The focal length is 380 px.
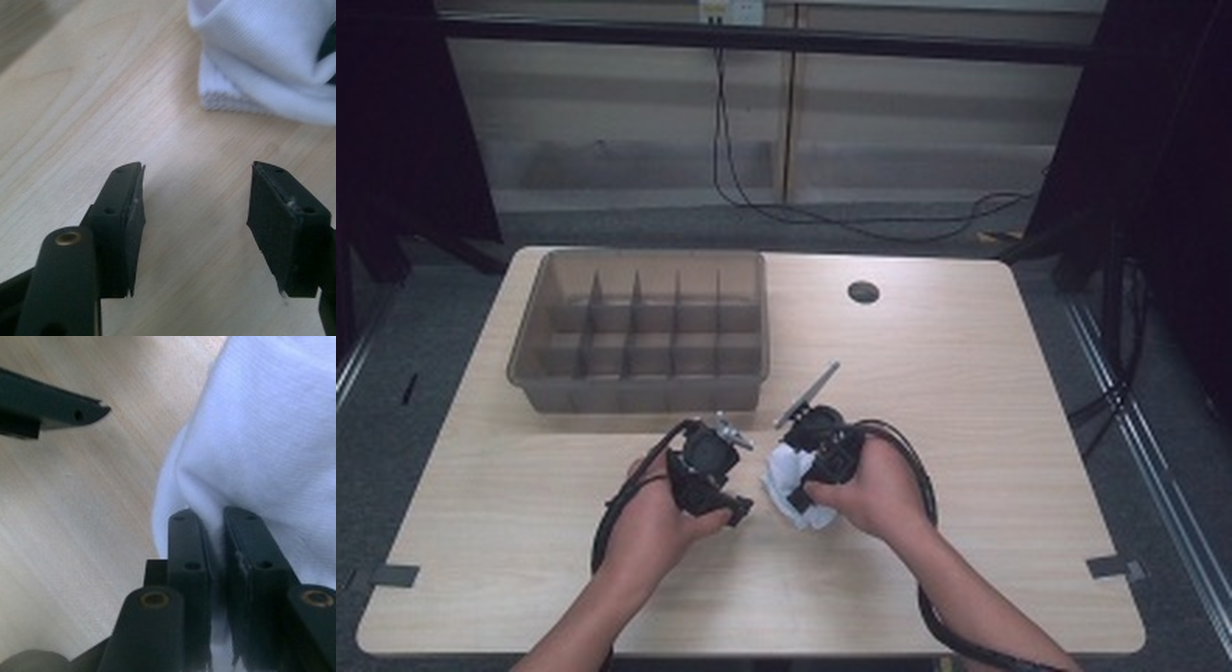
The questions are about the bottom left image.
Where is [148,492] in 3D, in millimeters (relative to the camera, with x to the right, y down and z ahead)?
(-7, -4, 137)

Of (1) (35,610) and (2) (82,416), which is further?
(1) (35,610)

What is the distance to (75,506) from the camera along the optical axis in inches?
5.67

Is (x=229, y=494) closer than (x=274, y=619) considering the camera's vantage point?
No

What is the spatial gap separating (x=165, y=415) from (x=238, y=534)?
6.4 cm

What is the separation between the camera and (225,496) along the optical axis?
109mm

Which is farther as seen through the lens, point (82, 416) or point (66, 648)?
point (66, 648)

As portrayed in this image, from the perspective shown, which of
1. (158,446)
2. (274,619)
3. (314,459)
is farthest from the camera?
(158,446)

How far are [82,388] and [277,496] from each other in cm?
8.4

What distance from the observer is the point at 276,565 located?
0.073 metres

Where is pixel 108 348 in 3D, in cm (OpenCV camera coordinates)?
(-2.2, -5.7, 14.0)

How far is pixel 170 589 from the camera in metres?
0.072

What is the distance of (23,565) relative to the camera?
14.9cm

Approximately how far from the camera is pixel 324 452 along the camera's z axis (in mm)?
97

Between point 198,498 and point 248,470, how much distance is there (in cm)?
1.6

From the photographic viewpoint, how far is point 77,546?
14.4 cm

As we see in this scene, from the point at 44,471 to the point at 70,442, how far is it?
0.051 feet

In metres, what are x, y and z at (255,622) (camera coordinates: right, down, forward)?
(0.017, 0.024, 0.073)

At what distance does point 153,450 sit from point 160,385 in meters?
0.023

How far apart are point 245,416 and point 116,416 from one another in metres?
0.057

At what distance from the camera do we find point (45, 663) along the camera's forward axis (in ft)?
0.188

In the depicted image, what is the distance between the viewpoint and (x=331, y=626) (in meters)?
0.059

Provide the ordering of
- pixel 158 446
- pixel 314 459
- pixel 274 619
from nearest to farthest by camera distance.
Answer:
pixel 274 619 < pixel 314 459 < pixel 158 446
